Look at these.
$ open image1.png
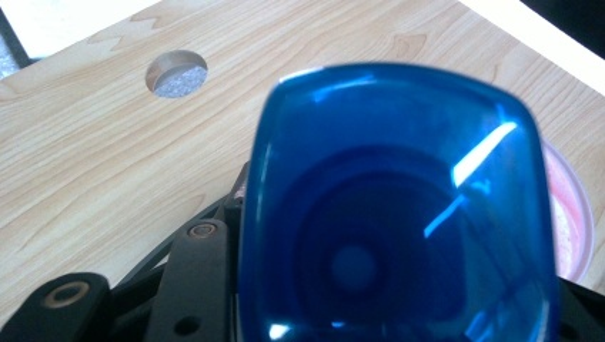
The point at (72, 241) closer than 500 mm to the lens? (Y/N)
Y.
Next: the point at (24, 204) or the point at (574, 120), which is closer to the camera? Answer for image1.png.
The point at (24, 204) is in front.
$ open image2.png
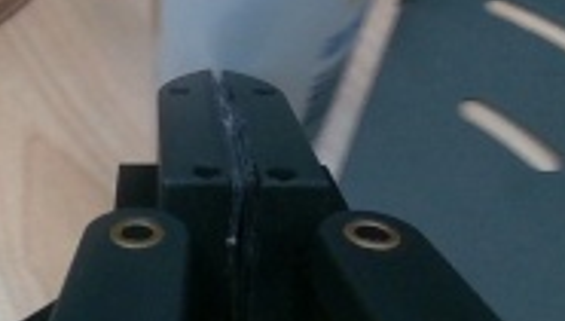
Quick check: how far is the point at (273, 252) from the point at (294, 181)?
approx 9 mm
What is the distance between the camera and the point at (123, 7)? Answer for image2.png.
About 183 mm.
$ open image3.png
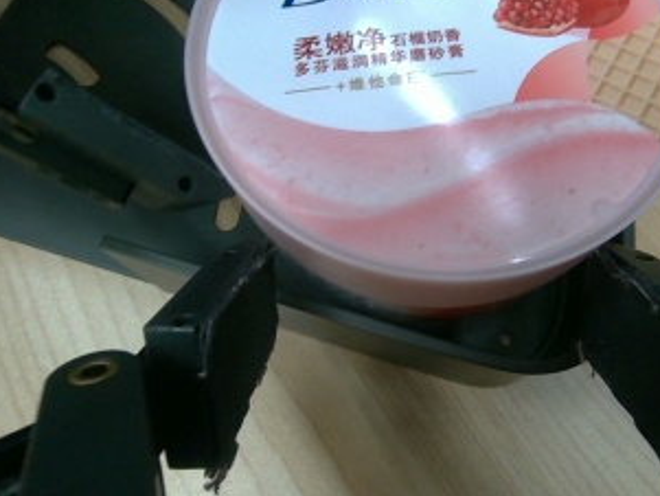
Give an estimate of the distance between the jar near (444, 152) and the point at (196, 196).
Best guess: 73 mm.
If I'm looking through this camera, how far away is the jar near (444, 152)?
That's 81 mm.
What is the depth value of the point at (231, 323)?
I'd say 73 mm.
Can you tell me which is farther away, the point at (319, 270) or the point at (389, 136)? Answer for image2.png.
Farther: the point at (389, 136)
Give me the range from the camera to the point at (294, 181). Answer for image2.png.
The point at (294, 181) sits about 79 mm away.
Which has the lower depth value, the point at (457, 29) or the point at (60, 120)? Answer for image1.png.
Should be the point at (60, 120).
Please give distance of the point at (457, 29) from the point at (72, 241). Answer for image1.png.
Just about 341 mm.
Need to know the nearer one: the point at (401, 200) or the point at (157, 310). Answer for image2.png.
The point at (157, 310) is closer.
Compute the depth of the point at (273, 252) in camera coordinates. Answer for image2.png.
Depth: 80 mm.
